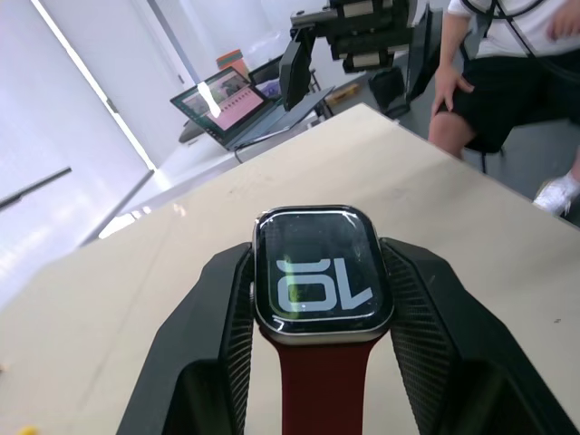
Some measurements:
what depth is the spot at 289,398 at
Reply in plain English.
=> Roughly 8.6cm from the viewpoint.
Is the spot at 468,296 further back in the scene than the spot at 378,128?
=> no
depth of the spot at 333,225
Reply in plain English.
=> 10.1cm or so.
